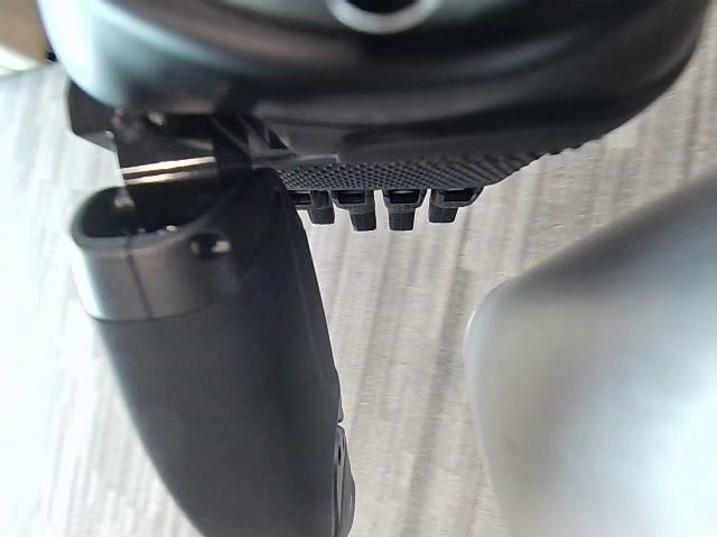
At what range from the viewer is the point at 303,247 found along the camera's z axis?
6.4cm

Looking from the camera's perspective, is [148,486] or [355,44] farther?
[148,486]

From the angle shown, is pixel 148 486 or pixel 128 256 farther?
pixel 148 486

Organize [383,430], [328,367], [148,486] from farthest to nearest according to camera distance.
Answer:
[148,486]
[383,430]
[328,367]

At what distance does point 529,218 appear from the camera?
599mm

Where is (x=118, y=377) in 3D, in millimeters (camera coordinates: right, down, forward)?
(-33, 14, 45)

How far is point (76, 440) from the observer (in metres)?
1.116

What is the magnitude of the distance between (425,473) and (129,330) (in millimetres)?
707

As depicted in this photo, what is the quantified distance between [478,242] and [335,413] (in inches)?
23.84

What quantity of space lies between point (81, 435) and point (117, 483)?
0.244 meters

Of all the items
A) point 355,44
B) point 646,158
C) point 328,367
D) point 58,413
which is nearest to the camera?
point 355,44

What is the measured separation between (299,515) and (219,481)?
1.8cm

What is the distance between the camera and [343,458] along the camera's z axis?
0.279 ft

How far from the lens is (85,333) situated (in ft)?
3.804

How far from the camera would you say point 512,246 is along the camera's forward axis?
0.605 m

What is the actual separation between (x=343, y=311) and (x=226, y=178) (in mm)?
700

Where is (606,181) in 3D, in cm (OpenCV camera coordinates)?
(39.0, -15.0, 55.5)

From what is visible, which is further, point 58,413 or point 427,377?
point 58,413

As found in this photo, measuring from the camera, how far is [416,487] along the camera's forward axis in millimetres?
636

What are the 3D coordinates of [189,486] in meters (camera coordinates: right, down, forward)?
(-0.027, 0.033, 0.052)

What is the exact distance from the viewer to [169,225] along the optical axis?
4.8 centimetres

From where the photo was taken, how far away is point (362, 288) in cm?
72.8
